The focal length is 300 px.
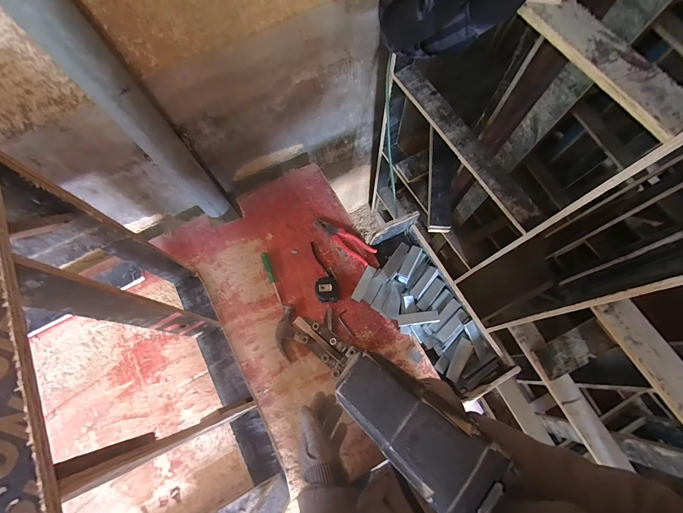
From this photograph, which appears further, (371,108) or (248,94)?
(371,108)

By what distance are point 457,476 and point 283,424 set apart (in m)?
0.573

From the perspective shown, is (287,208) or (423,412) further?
(287,208)

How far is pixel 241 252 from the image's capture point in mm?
853

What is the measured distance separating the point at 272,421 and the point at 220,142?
27.66 inches

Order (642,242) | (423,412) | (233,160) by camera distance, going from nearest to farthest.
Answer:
(423,412) < (233,160) < (642,242)

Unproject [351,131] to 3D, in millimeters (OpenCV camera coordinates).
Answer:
(33, -426, 1013)

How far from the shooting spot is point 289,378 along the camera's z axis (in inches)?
29.14

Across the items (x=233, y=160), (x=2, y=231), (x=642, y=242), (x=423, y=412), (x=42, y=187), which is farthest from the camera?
(x=642, y=242)

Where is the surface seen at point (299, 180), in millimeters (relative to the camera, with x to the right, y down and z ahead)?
(-129, -237, 921)

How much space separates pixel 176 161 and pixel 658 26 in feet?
4.285

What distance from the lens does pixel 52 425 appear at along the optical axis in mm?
700

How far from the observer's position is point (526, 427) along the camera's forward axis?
1.002m

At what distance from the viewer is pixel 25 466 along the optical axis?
22.0 centimetres

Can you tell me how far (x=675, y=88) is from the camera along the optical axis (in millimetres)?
354

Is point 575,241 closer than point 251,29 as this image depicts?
No

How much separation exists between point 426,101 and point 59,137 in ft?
2.579

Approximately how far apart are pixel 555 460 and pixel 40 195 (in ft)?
2.382

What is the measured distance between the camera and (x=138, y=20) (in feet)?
1.614

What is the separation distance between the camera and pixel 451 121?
0.715 metres

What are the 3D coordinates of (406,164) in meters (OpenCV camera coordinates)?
(0.227, -0.322, 1.036)

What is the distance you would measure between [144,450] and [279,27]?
0.754 meters

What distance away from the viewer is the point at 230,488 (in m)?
0.670
